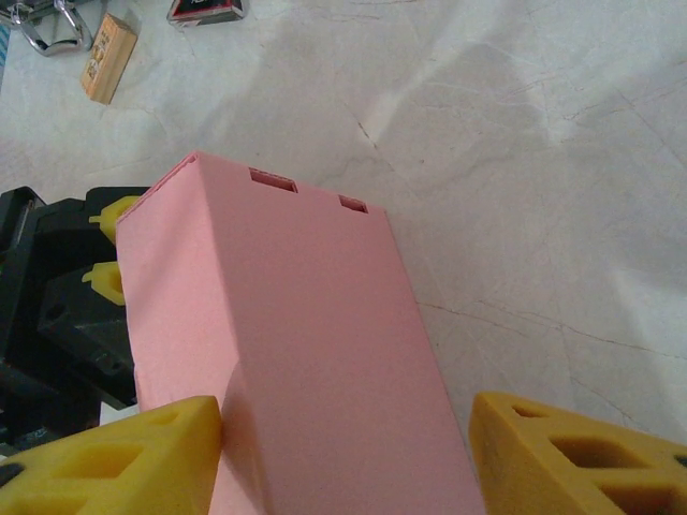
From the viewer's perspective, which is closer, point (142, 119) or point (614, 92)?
point (614, 92)

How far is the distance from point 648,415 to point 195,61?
0.296 m

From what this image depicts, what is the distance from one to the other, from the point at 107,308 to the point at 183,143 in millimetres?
176

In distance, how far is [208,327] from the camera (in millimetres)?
103

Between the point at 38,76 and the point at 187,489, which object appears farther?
the point at 38,76

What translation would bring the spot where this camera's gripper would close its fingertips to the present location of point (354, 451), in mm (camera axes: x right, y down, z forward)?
(3, 15, 17)

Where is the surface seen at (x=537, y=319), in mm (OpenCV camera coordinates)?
(71, 22, 150)

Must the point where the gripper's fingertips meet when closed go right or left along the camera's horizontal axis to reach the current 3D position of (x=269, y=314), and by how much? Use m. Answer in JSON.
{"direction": "left", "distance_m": 0.019}

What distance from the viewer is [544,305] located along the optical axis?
0.489 ft

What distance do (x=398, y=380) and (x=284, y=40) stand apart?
7.38 inches

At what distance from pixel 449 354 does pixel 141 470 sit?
129 millimetres

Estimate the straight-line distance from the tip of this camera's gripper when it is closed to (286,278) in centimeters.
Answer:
4.3

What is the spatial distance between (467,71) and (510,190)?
52 mm

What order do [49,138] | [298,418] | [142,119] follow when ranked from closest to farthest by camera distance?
[298,418] < [142,119] < [49,138]

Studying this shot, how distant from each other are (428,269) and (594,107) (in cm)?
8.2

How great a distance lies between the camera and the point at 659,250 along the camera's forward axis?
0.131m

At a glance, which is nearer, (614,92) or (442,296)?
(614,92)

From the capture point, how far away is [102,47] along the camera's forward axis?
1.041ft

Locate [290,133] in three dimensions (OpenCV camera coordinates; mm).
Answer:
(-25, -66, 222)

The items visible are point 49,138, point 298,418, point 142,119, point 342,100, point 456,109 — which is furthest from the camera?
point 49,138

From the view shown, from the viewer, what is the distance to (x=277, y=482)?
0.088 metres

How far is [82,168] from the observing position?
36.0 centimetres

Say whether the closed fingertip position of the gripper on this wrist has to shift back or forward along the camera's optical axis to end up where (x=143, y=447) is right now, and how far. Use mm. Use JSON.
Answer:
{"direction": "back", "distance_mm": 24}

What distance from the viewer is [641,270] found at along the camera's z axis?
0.133 metres

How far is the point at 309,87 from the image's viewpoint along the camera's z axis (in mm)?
216

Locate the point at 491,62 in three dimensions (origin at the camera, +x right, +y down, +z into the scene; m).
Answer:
(0.059, -0.076, 0.163)

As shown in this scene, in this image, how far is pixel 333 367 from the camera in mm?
118
